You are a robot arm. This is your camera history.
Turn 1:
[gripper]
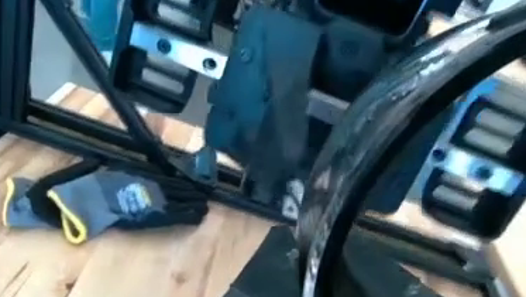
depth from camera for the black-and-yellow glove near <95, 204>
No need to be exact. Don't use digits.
fifty-four centimetres
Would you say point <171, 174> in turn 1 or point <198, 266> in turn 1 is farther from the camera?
point <171, 174> in turn 1
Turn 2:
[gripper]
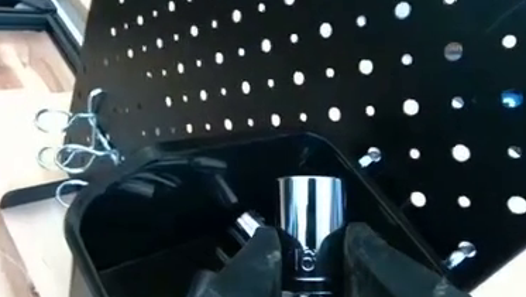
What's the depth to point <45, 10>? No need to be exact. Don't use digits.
sixty centimetres
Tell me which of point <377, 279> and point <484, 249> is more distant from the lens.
point <484, 249>
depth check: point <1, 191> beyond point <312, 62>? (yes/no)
yes
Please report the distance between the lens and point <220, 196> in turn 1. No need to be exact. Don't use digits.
sixty-five centimetres
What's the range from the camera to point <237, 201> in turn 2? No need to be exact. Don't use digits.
nineteen centimetres
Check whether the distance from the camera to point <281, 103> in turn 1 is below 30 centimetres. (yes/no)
yes
